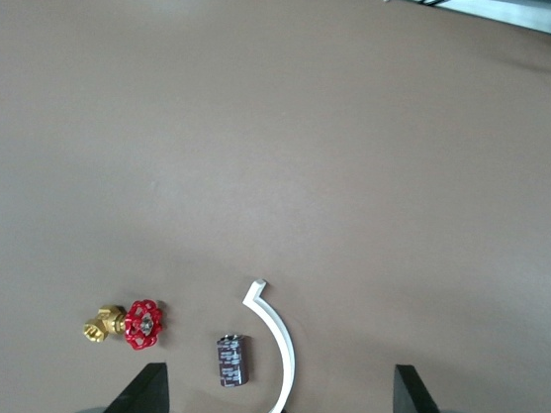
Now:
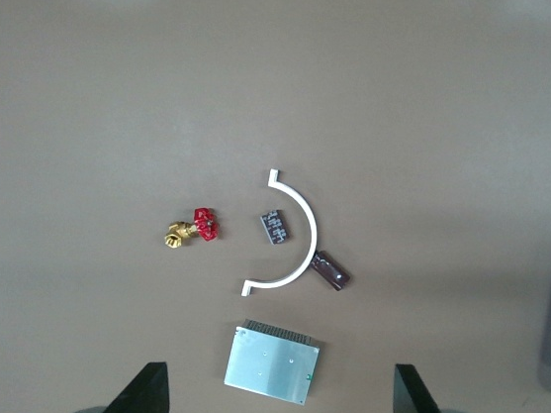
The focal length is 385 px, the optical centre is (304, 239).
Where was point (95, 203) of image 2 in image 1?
[26, 245]
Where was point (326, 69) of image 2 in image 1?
[373, 170]
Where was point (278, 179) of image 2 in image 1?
[262, 296]
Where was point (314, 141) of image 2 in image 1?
[326, 259]
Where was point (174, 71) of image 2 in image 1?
[177, 114]
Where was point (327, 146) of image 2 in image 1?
[343, 271]
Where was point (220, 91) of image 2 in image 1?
[224, 156]
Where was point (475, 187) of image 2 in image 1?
[542, 401]
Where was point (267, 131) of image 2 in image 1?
[268, 225]
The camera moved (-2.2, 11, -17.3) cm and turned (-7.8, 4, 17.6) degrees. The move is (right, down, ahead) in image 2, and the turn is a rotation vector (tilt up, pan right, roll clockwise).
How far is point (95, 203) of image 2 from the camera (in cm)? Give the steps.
Same point in image 1: (26, 245)
Lens distortion: small
With the camera's turn undone = (26, 245) rotated by (7.8, -4, -17.6) degrees = (-6, 284)
Shift in x = -6 - 95 = -101 px
Pixels from centre = -6 - 304 = -310 px
Depth = (focal length × move right - pixels from centre × move ahead) / shift = (385 × (-2.2) - (-310) × (-17.3)) / (-101) = (-847 - 5363) / (-101) = -6210 / (-101) = 61.5 cm
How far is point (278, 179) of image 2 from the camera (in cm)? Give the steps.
Same point in image 1: (262, 296)
Lens distortion: small
With the camera's turn undone = (262, 296) rotated by (7.8, -4, -17.6) degrees = (247, 258)
Shift in y = 258 - 179 = 79 px
Pixels from centre = 258 - 239 = 19 px
Depth = (focal length × move down - pixels from centre × move ahead) / shift = (385 × 11 - 19 × (-17.3)) / 79 = (4235 - (-328.7)) / 79 = 4563.7 / 79 = 57.8 cm
